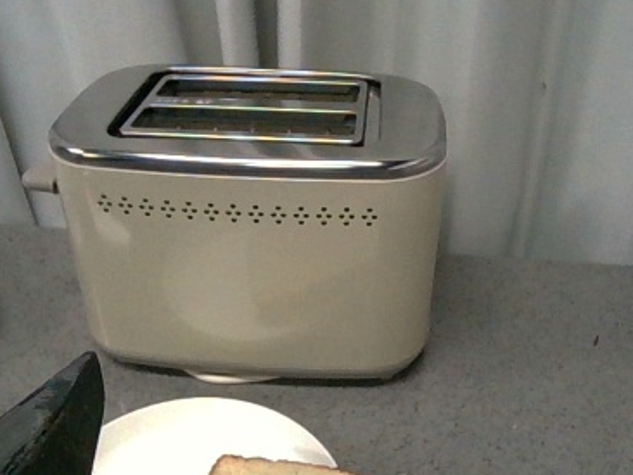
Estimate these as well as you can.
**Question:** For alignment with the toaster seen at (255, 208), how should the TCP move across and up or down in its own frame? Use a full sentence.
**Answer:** The in-plane displacement from the gripper axis to the toaster seen at (255, 208) amounts to 4.5 centimeters left and 13.1 centimeters down.

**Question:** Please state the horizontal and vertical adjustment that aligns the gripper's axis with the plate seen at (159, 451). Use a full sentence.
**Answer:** The in-plane displacement between the gripper axis and the plate seen at (159, 451) amounts to 10.8 centimeters left and 28.1 centimeters down.

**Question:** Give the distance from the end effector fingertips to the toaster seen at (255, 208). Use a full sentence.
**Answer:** The straight-line distance between the gripper tips and the toaster seen at (255, 208) is 31.3 centimeters.

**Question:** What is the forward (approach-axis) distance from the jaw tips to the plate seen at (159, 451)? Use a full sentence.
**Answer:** In the gripper's forward direction, the gap from the tips to the plate seen at (159, 451) measures 22.9 centimeters.

